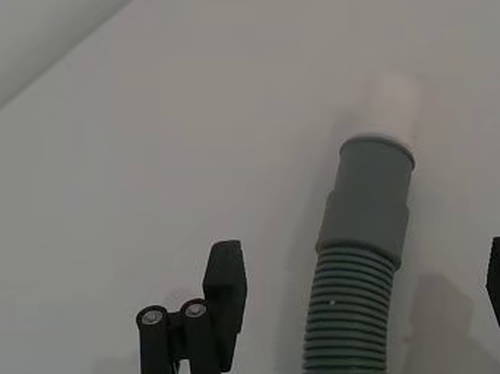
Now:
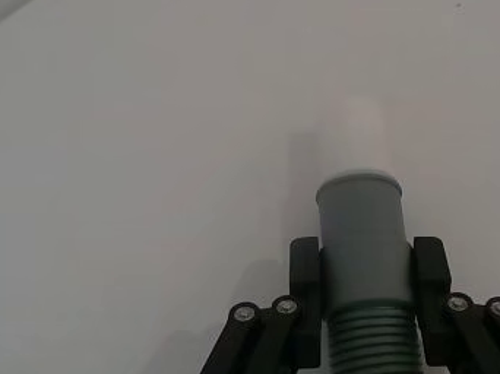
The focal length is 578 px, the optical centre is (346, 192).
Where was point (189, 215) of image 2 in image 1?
[245, 182]
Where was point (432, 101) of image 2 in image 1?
[456, 73]
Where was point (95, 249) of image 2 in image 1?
[169, 213]
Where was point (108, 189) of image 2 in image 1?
[178, 164]
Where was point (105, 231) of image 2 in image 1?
[177, 198]
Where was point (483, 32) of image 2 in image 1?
out of view
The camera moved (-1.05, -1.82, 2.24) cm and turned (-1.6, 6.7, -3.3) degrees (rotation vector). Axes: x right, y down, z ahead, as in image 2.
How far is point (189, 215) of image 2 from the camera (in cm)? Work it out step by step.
In image 1: (245, 182)
Lens distortion: small
Corrected for the turn = (245, 182) rotated by (1.6, -6.7, 3.3) degrees = (175, 157)
Disparity in y = 157 - 215 = -58 px
Pixels from centre = 157 - 192 = -35 px
Depth = (focal length * move down - pixels from centre * move ahead) / disparity = (578 * (-1.82) - (-35) * 2.24) / (-58) = (-1051.96 - (-78.4)) / (-58) = -973.56 / (-58) = 16.8 cm
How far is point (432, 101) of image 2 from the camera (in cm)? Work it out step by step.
In image 1: (456, 73)
Lens distortion: small
Corrected for the turn = (456, 73) rotated by (1.6, -6.7, 3.3) degrees = (395, 63)
Disparity in y = 63 - 101 = -38 px
Pixels from centre = 63 - 192 = -129 px
Depth = (focal length * move down - pixels from centre * move ahead) / disparity = (578 * (-1.82) - (-129) * 2.24) / (-38) = (-1051.96 - (-288.96)) / (-38) = -763 / (-38) = 20.1 cm
